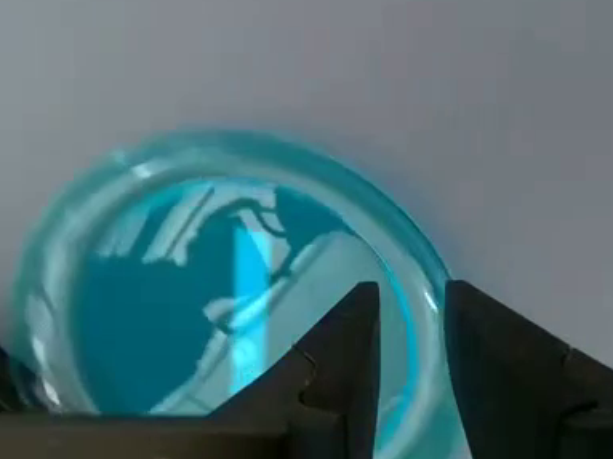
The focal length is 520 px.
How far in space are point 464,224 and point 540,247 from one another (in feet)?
0.083

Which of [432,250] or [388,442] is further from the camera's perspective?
[388,442]

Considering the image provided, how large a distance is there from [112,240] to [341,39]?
4.22 inches

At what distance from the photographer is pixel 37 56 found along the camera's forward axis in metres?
0.175

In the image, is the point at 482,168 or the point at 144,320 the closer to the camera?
the point at 482,168

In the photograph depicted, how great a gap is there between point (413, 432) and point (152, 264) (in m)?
0.113

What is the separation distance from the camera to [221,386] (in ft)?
0.656

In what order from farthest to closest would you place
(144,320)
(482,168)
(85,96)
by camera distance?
(144,320) > (85,96) > (482,168)

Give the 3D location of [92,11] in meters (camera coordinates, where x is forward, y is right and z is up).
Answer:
(0.165, -0.066, 0.067)

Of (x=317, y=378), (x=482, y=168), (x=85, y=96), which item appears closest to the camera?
(x=317, y=378)

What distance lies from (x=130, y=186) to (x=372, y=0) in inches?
3.96

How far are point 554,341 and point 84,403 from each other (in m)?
0.192

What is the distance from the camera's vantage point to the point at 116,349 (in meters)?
0.205

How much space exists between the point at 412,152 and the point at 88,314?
135mm

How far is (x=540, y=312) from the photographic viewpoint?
167 mm

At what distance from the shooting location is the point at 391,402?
0.611ft

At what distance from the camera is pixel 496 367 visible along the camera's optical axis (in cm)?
7.0

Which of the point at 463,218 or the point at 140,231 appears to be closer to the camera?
the point at 463,218

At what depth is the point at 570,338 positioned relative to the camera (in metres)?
0.168

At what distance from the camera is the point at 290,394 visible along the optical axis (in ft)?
0.201

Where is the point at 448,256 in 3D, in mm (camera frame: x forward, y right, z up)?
(168, 47, -9)

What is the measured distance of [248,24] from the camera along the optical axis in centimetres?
15.6

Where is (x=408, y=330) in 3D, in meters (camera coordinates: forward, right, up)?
(0.178, 0.036, -0.035)
